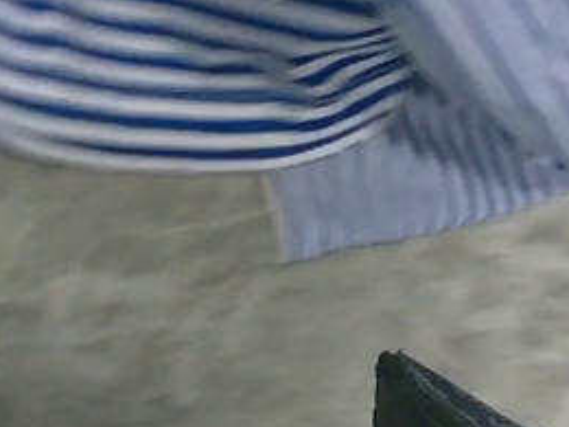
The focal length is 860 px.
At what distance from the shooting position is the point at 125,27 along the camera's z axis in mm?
262

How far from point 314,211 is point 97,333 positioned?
8.6 cm

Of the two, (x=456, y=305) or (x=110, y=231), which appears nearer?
(x=110, y=231)

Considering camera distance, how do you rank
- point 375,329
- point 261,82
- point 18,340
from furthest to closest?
point 375,329, point 261,82, point 18,340

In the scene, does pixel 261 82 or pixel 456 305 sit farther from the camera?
pixel 456 305

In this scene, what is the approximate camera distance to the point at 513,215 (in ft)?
1.121

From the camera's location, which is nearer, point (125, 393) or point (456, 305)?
point (125, 393)

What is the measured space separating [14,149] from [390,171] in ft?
0.439

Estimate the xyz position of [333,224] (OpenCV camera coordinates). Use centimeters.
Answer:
(1.6, 0.4, 30.2)

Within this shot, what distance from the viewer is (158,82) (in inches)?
10.51

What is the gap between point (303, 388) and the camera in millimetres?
298

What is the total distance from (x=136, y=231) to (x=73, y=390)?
0.176 feet

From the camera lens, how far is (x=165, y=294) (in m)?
0.272

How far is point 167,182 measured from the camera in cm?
27.2

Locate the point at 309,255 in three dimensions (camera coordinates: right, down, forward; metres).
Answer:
(0.008, 0.014, 0.297)

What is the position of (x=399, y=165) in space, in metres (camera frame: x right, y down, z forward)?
(0.040, -0.017, 0.315)

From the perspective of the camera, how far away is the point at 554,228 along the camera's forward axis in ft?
1.157

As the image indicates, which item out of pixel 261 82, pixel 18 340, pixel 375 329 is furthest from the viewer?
pixel 375 329

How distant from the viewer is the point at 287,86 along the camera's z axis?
282 mm

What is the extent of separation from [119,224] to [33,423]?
0.067 m

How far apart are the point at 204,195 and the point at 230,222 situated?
13 mm

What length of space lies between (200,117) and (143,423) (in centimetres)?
10.0

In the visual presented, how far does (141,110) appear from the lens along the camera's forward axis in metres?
0.264
